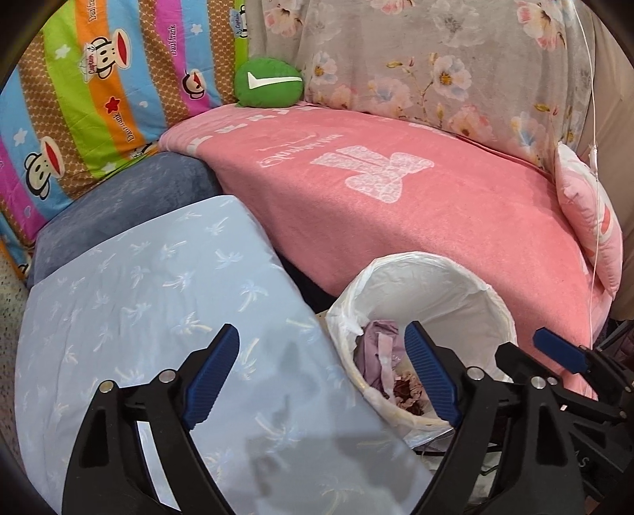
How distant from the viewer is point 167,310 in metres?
0.28

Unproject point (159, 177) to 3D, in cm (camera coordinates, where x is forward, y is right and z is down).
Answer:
(62.3, -52.5, -26.2)

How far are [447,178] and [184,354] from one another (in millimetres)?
594

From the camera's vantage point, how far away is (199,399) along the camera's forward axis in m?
0.06

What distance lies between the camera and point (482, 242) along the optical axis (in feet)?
1.12

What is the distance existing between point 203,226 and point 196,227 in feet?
0.05

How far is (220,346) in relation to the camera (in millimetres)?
88

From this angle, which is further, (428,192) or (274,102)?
(274,102)

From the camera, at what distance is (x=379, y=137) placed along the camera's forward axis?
0.66 m

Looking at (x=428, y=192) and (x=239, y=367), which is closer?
(x=239, y=367)

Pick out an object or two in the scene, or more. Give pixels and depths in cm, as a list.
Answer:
- pink blanket [436, 222]: 37.1 cm
- lined waste bin [467, 285]: 32.4 cm
- pale blue palm-print pillow [159, 301]: 29.5 cm
- green check-mark cushion [270, 83]: 93.8 cm

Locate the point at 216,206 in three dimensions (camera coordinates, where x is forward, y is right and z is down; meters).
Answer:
(0.466, -0.222, -0.110)

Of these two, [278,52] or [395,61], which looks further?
[278,52]

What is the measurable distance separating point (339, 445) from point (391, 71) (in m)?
1.09

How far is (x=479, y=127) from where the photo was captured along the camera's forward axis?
2.163ft

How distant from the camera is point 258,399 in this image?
0.22 meters

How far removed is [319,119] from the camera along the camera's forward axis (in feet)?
2.64

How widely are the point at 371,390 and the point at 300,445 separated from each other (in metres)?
0.09
